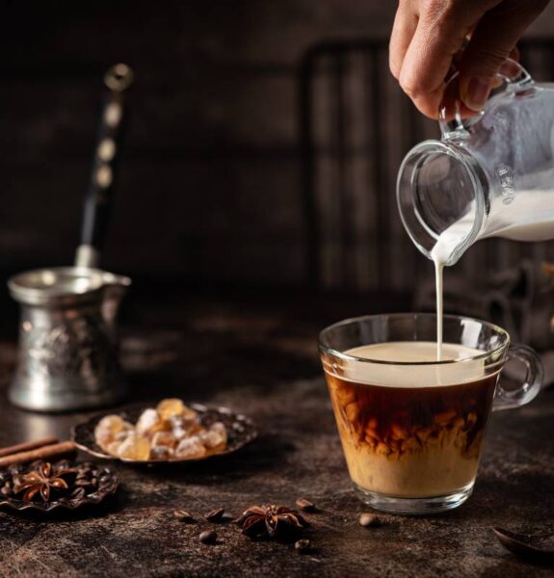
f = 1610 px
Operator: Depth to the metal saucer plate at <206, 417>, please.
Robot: 836 mm.
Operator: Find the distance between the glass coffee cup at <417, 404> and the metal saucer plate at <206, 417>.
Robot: 169 mm.
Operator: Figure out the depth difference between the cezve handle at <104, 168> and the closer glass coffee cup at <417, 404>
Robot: 372 mm.
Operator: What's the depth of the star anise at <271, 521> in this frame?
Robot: 694 mm.
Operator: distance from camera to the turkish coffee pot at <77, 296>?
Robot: 887 mm.
